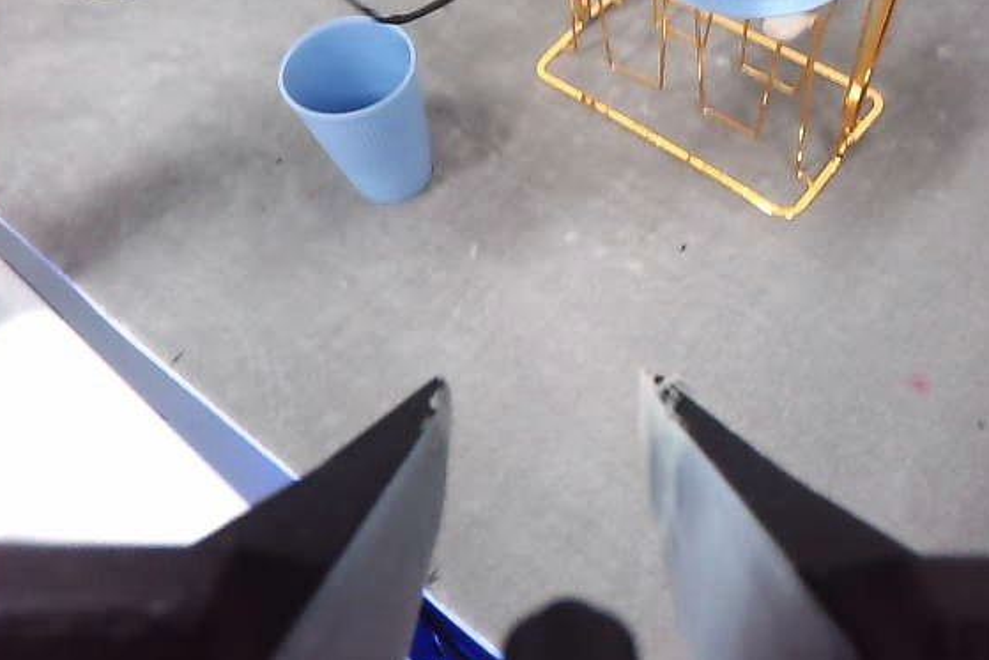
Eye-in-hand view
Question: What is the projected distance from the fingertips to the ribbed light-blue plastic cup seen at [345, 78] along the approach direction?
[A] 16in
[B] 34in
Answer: A

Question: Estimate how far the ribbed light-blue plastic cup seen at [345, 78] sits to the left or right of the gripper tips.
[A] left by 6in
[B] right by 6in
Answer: A

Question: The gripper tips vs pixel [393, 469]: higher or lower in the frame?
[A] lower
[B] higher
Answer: B

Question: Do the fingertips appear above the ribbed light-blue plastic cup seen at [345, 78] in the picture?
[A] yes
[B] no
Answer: B

